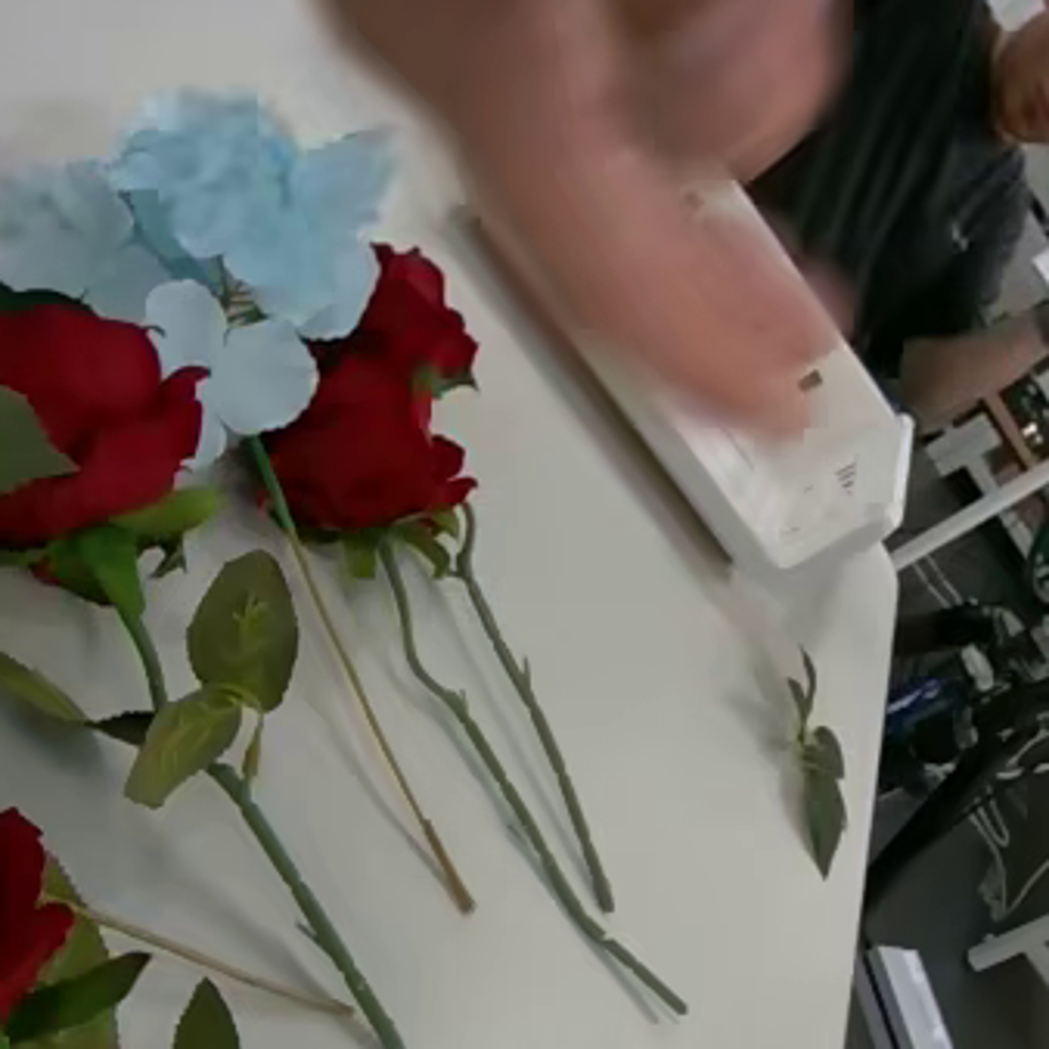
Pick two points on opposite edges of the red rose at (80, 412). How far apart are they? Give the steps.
Actual span ≈ 6.1 cm
Edge pixels: (80, 308), (80, 529)
Apparent span = 529 - 308 = 221 px
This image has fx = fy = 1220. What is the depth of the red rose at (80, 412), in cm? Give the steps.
Distance from the camera = focal length · actual span / apparent span = 1220 · 6.1 / 221 = 33.7 cm
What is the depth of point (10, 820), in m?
0.27
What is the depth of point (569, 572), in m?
0.66
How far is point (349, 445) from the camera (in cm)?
46.5
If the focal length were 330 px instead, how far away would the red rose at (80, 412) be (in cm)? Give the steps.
Distance from the camera = focal length · actual span / apparent span = 330 · 6.1 / 221 = 9.1 cm
